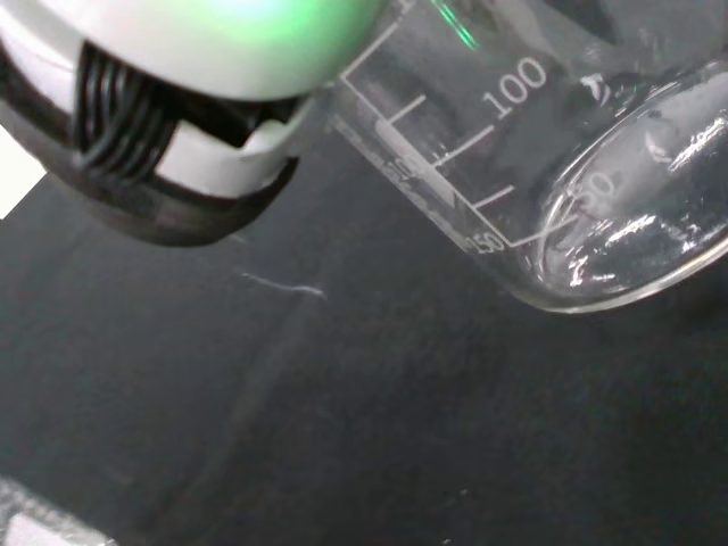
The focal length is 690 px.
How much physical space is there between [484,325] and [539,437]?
0.039 metres

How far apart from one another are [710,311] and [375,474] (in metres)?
0.083

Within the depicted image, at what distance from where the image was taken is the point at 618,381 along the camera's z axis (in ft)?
0.478

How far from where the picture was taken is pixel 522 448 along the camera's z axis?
148mm

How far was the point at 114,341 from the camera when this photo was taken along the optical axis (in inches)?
12.28

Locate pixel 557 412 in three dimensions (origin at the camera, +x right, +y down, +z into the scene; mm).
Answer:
(41, 30, 149)

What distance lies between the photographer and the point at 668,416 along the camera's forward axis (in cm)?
13.4

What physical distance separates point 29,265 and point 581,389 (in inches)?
17.37

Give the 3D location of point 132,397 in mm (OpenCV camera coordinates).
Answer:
(-89, 47, 266)

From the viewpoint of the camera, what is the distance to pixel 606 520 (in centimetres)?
12.7

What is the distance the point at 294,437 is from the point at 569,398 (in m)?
0.080

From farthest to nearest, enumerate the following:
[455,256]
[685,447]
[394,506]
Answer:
1. [455,256]
2. [394,506]
3. [685,447]

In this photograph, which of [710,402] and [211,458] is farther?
[211,458]

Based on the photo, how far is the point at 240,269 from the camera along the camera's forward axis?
0.289 m

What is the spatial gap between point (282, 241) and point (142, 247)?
12.8 centimetres

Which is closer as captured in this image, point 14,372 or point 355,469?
point 355,469

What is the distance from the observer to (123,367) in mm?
288

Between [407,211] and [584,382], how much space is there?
0.108m

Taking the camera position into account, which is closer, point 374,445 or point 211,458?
point 374,445

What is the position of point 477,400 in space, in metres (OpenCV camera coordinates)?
(0.026, 0.030, 0.164)

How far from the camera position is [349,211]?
268 millimetres

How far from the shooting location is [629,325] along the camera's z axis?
15.4 centimetres

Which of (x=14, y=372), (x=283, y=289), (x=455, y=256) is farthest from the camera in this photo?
(x=14, y=372)
